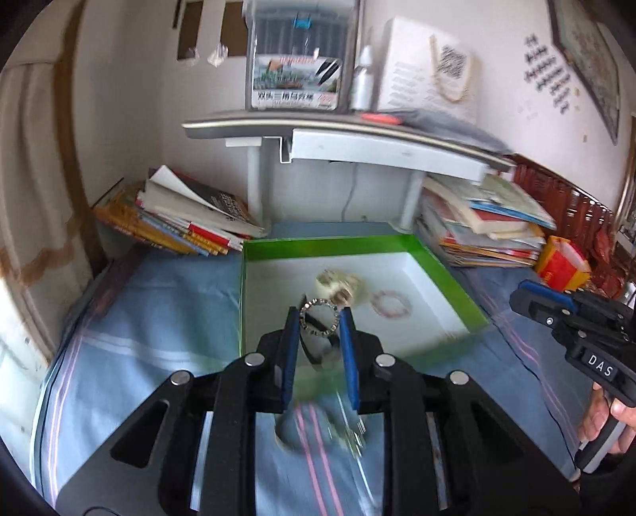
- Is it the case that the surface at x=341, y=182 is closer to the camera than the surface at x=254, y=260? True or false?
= false
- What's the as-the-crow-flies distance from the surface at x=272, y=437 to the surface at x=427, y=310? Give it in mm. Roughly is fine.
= 277
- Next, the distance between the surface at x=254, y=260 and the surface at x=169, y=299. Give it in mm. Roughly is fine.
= 145
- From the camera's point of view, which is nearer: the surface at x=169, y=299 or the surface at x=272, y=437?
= surface at x=272, y=437
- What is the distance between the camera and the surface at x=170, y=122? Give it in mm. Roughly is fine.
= 380
